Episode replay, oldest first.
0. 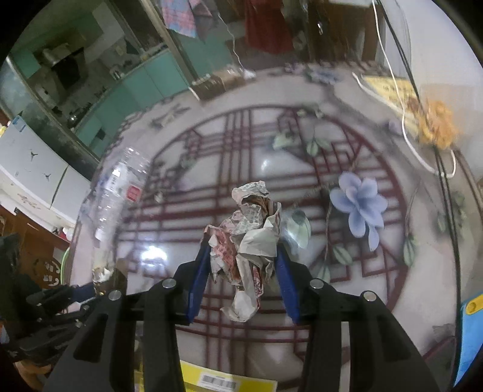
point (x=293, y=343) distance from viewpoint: 5.3 in
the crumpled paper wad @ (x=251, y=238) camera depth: 4.0 in
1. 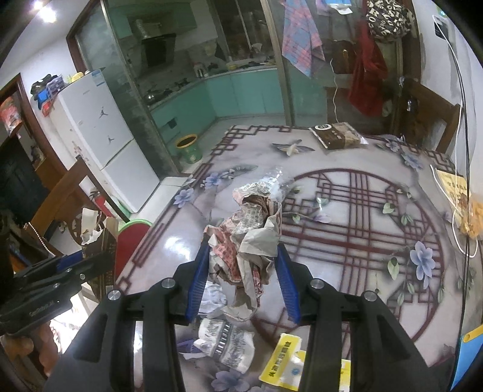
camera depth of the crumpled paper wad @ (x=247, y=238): 3.9 in
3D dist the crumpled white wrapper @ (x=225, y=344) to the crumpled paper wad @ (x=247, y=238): 7.4 in
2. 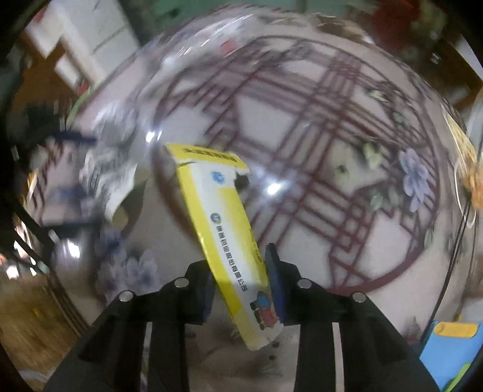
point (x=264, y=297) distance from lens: 3.8 in
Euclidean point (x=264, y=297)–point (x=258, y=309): 0.3 in
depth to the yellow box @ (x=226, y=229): 3.9 in
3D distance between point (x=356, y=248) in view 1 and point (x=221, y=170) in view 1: 15.4 in
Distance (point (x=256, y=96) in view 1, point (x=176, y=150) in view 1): 52.7 in
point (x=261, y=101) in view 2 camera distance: 7.6 in
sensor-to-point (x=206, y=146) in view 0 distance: 11.8 in
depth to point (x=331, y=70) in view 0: 13.0 in
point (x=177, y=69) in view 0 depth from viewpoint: 72.2 in
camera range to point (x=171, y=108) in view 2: 7.9 in
